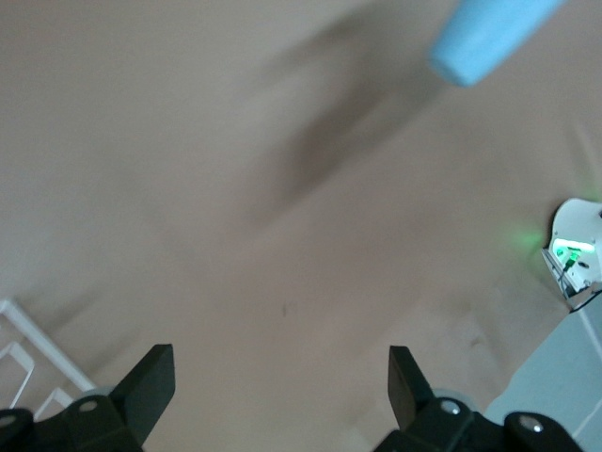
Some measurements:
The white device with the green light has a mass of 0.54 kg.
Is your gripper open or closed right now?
My gripper is open, with a wide gap between its two black fingers.
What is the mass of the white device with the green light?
0.54 kg
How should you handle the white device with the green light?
Gently, without pulling its cable.
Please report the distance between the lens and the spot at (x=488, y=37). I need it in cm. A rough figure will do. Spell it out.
thirty-six centimetres
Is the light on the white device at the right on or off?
The light is on and glowing green.
